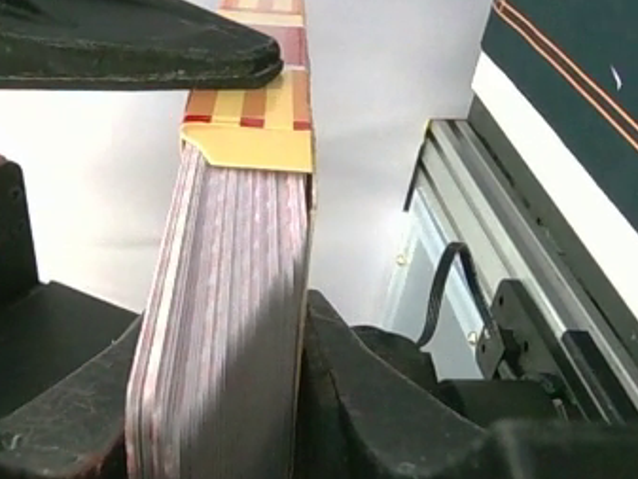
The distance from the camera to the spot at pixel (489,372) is 19.5 inches.
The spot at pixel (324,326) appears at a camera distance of 4.6 inches.
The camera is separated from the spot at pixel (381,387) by 3.7 inches.
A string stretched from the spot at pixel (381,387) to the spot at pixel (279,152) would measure 1.5 inches.
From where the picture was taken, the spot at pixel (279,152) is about 4.4 inches away.
